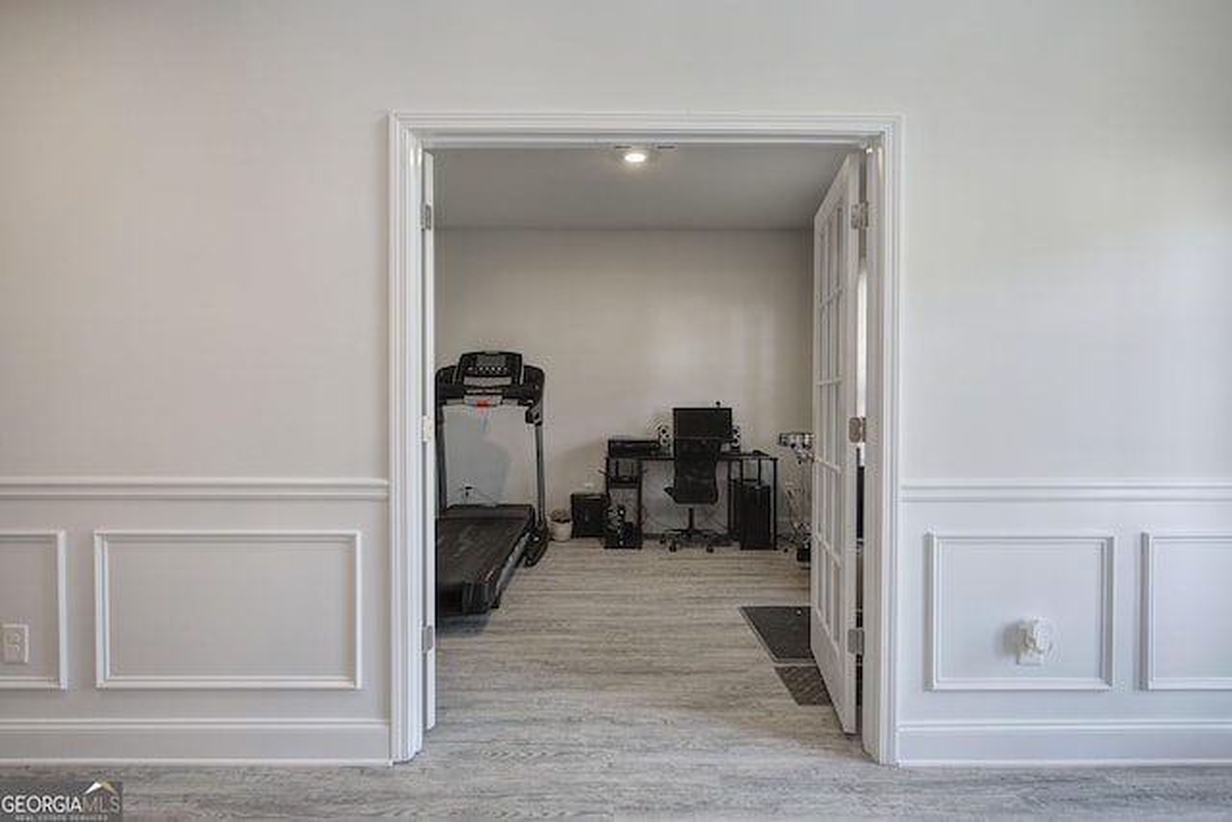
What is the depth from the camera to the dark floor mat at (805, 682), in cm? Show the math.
Edge pixels: (775, 667), (829, 703)
Physical size across the view ~ 28.6 cm
Apparent size = sqrt((829 - 775)**2 + (703 - 667)**2) = 65 px
Focal length ~ 560 px
Depth = focal length * physical size / apparent size = 560 * 28.6 / 65 = 246.4 cm
